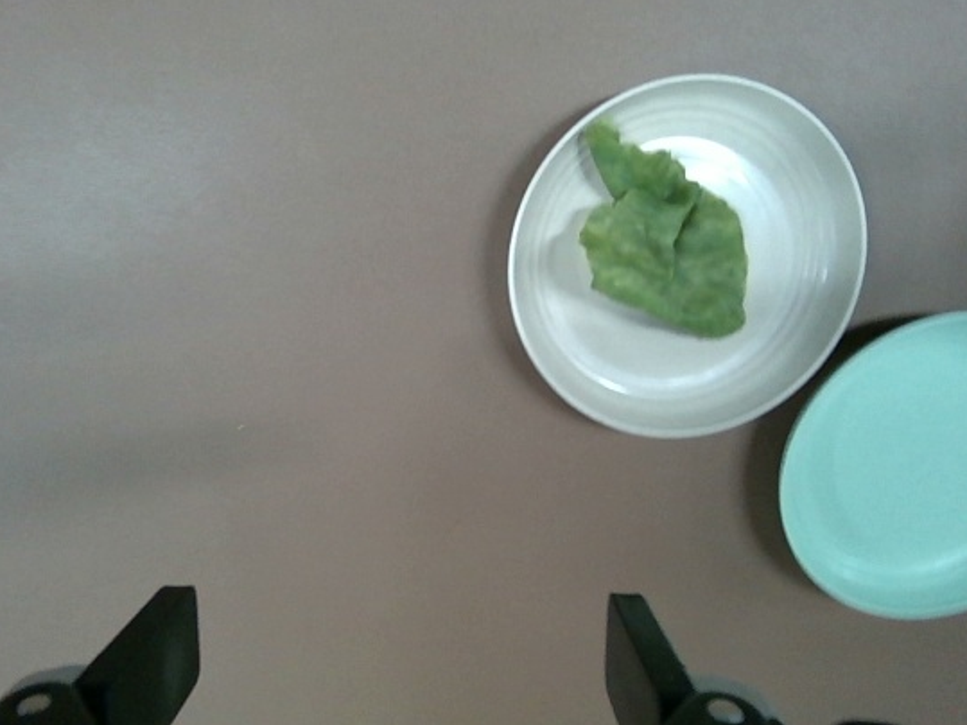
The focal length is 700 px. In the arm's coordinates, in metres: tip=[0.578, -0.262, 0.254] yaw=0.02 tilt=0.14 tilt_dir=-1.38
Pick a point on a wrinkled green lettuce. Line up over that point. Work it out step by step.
Wrinkled green lettuce: pixel (662, 246)
Where the gripper would land: (419, 368)
Error right in the picture ≈ 0.132 m
Error up in the picture ≈ 0.072 m
Picture right, in the arm's axes = (cos(yaw), sin(yaw)) = (cos(0.02), sin(0.02)) = (1.000, 0.020)
Picture up, in the arm's axes = (-sin(yaw), cos(yaw)) = (-0.020, 1.000)
Move = error right * picture right + error up * picture up = 0.132 * (1.000, 0.020) + 0.072 * (-0.020, 1.000) = (0.131, 0.075) m
New position = tip + move = (0.578, -0.262) + (0.131, 0.075) = (0.709, -0.187) m
Length of the move = sqrt(0.131^2 + 0.075^2) = 0.151 m
Lined up before the move (within 0.02 m)? 0.151 >= 0.02, so no
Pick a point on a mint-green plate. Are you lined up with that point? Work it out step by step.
Mint-green plate: pixel (897, 472)
Where the gripper would land: (419, 368)
Error right in the picture ≈ 0.302 m
Error up in the picture ≈ -0.074 m
Picture right, in the arm's axes = (cos(yaw), sin(yaw)) = (cos(0.02), sin(0.02)) = (1.000, 0.020)
Picture up, in the arm's axes = (-sin(yaw), cos(yaw)) = (-0.020, 1.000)
Move = error right * picture right + error up * picture up = 0.302 * (1.000, 0.020) + (-0.074) * (-0.020, 1.000) = (0.303, -0.068) m
New position = tip + move = (0.578, -0.262) + (0.303, -0.068) = (0.881, -0.330) m
Length of the move = sqrt(0.303^2 + (-0.068)^2) = 0.311 m
Lined up (within 0.02 m)? 0.311 >= 0.02, so no
